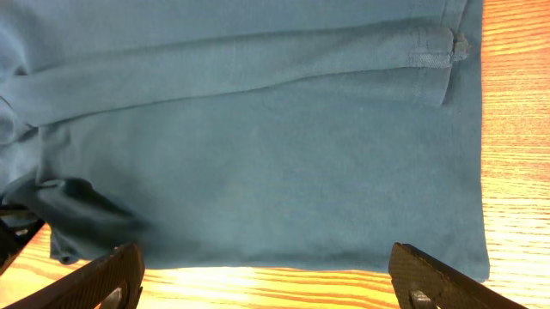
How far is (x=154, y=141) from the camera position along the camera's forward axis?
1.039ft

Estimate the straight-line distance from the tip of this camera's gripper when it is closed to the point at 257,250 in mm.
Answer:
234

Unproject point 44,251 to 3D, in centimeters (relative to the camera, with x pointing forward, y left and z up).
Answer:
(41.6, 34.4, -14.7)

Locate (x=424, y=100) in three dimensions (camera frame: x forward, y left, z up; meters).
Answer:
(0.223, -0.123, 0.043)

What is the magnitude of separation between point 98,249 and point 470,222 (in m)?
0.419

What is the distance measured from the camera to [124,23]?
0.292 metres

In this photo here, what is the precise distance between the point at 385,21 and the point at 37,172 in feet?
1.505

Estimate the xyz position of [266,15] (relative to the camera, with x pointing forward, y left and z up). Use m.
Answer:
(0.253, 0.005, 0.126)

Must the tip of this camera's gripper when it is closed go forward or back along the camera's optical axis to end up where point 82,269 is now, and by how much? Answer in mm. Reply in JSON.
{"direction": "back", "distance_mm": 25}

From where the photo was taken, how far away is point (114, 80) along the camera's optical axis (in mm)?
311

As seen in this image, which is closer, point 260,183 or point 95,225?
point 260,183

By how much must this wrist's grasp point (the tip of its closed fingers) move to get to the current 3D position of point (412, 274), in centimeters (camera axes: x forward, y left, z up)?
(-1.3, -4.1, -0.1)

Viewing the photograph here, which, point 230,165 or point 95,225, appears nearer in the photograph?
point 230,165

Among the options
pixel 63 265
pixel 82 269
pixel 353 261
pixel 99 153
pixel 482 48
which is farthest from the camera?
pixel 63 265

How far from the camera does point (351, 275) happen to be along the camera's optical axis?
29.3 cm

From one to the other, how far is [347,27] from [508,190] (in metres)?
0.195

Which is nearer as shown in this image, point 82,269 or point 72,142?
point 82,269

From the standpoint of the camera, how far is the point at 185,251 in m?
0.344

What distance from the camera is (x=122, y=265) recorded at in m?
0.081

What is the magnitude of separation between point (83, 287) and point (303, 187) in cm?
23.2

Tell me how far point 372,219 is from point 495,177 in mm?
109

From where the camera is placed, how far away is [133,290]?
88 mm

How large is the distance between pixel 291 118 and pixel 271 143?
3.4 centimetres

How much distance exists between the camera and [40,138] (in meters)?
0.361

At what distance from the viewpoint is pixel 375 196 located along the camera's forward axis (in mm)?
266

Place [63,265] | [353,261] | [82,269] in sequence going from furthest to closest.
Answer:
[63,265] → [353,261] → [82,269]

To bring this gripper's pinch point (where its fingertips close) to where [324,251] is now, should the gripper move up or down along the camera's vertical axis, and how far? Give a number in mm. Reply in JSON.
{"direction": "down", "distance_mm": 69}
